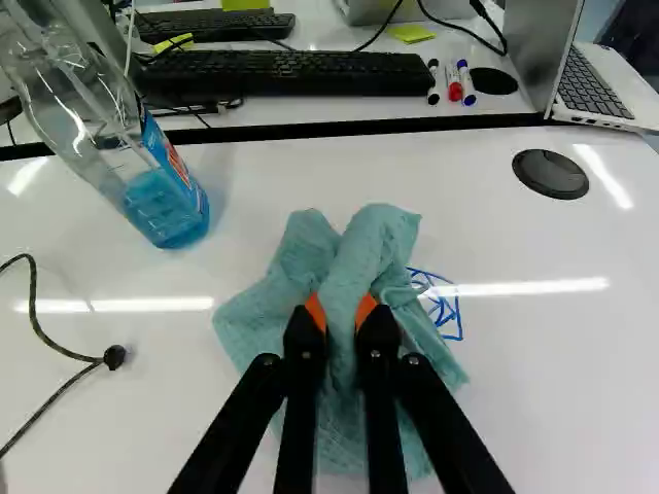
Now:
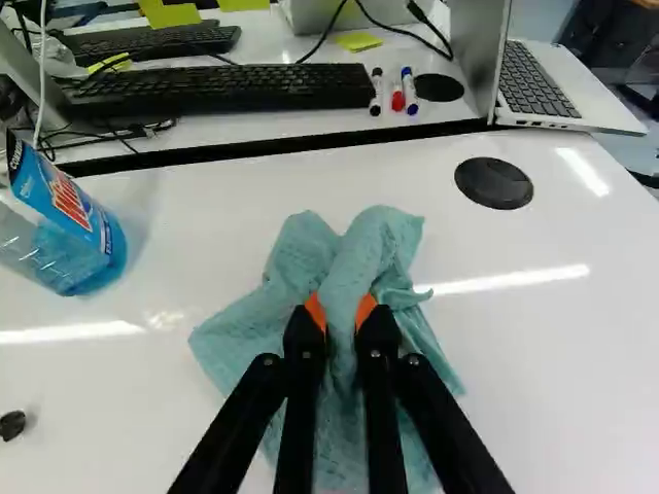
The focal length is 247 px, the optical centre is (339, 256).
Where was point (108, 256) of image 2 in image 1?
[201, 215]
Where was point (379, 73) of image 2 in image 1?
[435, 64]
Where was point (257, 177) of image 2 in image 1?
[323, 156]
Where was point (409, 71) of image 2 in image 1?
[465, 64]
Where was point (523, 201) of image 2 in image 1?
[580, 193]
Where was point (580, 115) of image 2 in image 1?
[632, 117]
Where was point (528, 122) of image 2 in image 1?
[583, 120]
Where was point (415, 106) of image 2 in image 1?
[473, 97]
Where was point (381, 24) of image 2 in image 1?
[435, 18]
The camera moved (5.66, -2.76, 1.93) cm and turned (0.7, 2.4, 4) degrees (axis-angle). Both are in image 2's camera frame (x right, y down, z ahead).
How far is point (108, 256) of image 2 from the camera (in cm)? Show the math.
Match in image 1: (201, 215)
Lens distortion: small
With the camera's turn undone = (201, 215) rotated by (-0.7, -2.4, -4) degrees = (185, 227)
Disparity in x = 185 - 108 = 77 px
Pixels from centre = 185 - 339 = -154 px
Depth = (focal length * move right - pixels from centre * move ahead) / disparity = (247 * 5.66 - (-154) * 1.93) / 77 = (1398.02 - (-297.22)) / 77 = 1695.24 / 77 = 22.0 cm
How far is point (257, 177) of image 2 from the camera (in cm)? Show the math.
Match in image 1: (323, 156)
Lens distortion: small
With the camera's turn undone = (323, 156) rotated by (-0.7, -2.4, -4) degrees = (306, 161)
Disparity in x = 306 - 257 = 49 px
Pixels from centre = 306 - 339 = -33 px
Depth = (focal length * move right - pixels from centre * move ahead) / disparity = (247 * 5.66 - (-33) * 1.93) / 49 = (1398.02 - (-63.69)) / 49 = 1461.71 / 49 = 29.8 cm
